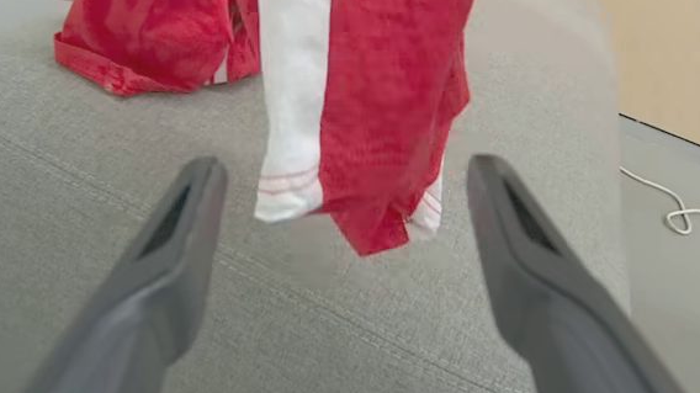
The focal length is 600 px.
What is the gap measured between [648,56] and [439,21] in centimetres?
161.8

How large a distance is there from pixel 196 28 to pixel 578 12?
728 mm

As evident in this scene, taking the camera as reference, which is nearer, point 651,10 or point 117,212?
point 117,212

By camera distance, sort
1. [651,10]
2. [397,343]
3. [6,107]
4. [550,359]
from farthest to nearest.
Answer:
[651,10] → [6,107] → [397,343] → [550,359]

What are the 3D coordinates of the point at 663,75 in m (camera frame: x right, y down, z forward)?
(0.849, -0.328, 1.620)

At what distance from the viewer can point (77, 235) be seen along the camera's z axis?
370mm

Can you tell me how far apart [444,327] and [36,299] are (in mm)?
256

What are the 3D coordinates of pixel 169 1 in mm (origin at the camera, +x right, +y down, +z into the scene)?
(-117, -126, 377)

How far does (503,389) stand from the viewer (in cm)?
35.1

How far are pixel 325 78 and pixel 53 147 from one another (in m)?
0.24

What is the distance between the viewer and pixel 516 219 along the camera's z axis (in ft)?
0.29

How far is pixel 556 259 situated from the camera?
0.08 metres

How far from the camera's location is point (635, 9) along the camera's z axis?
153.9cm

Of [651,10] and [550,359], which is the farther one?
[651,10]

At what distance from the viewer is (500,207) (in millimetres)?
90

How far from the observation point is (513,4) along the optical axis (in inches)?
33.32

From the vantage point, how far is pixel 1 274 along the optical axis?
0.39 meters

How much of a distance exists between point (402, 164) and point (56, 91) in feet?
0.96

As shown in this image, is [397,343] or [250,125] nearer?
[397,343]

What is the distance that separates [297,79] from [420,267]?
0.623 feet

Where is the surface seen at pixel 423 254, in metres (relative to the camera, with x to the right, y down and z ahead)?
(0.045, 0.035, 0.381)

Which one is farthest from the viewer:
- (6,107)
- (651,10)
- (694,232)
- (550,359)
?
(651,10)

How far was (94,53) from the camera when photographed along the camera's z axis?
406mm
